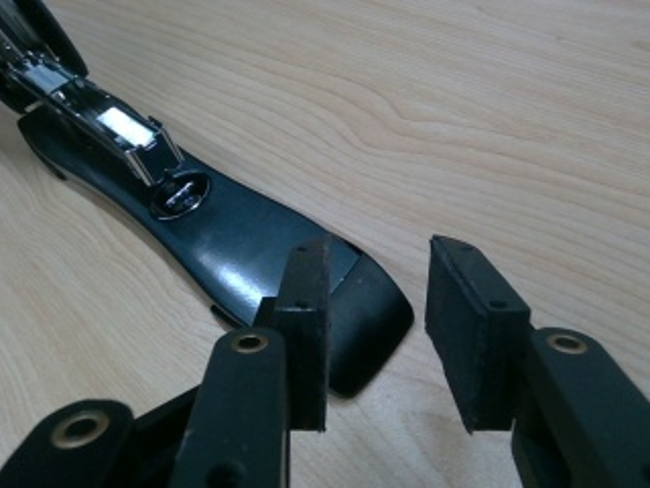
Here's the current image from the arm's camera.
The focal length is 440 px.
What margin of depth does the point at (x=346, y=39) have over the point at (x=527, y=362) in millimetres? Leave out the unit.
203
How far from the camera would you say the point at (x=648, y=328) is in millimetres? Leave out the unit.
136
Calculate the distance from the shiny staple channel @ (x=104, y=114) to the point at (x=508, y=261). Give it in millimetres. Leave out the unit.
172
